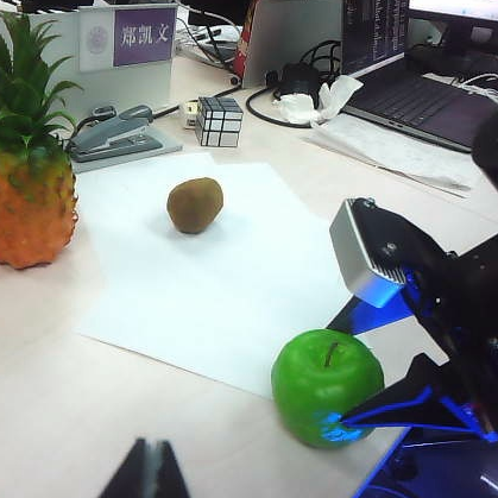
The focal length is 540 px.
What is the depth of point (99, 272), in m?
0.532
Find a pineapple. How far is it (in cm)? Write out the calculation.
Position in the image: (19, 183)
Edges: (13, 266), (16, 14)
Apparent size = √((16 − 13)² + (266 − 14)²) = 252 px
Actual size ≈ 22.2 cm
Depth = focal length × actual size ÷ apparent size = 540 × 22.2 ÷ 252 = 47.6 cm
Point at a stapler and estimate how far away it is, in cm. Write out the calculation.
Position in the image: (119, 136)
Edges: (71, 142), (146, 127)
Apparent size = √((146 − 71)² + (142 − 127)²) = 76 px
Actual size ≈ 10.9 cm
Depth = focal length × actual size ÷ apparent size = 540 × 10.9 ÷ 76 = 77.4 cm
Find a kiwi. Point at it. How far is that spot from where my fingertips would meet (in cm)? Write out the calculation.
Where the fingertips would meet: pixel (152, 449), depth ≈ 9.5 cm
Kiwi: pixel (196, 201), depth ≈ 58.6 cm
Ahead = object depth − fingertip depth = 58.6 − 9.5 = 49.1 cm
Right of the fingertips ≈ 0.0 cm
Down from the fingertips ≈ -7.3 cm
Distance = √(ahead² + right² + down²) = √(49.1² + 0.0² + (-7.3)²) = 49.6 cm
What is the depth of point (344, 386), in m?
0.363
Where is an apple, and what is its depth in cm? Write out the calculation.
Position in the image: (326, 371)
Edges: (309, 445), (339, 332)
Apparent size = √((339 − 309)² + (445 − 332)²) = 117 px
Actual size ≈ 8.3 cm
Depth = focal length × actual size ÷ apparent size = 540 × 8.3 ÷ 117 = 38.3 cm
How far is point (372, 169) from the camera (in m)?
0.823
